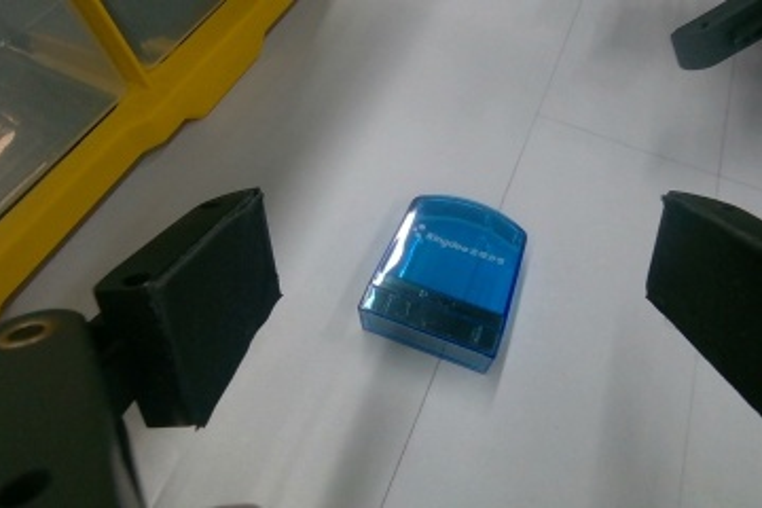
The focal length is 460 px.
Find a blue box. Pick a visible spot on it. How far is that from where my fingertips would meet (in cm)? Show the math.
Where the fingertips would meet: pixel (451, 234), depth: about 10.8 cm
Blue box: pixel (445, 282), depth: about 16.4 cm
Ahead = object depth - fingertip depth = 16.4 - 10.8 = 5.6 cm
Right of the fingertips: about 0.0 cm
Down from the fingertips: about 1.5 cm
Straight-line distance = sqrt(ahead^2 + right^2 + down^2) = sqrt(5.6^2 + 0.0^2 + 1.5^2) = 5.8 cm
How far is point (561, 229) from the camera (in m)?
0.202
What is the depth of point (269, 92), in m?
0.230
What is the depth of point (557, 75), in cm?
24.7
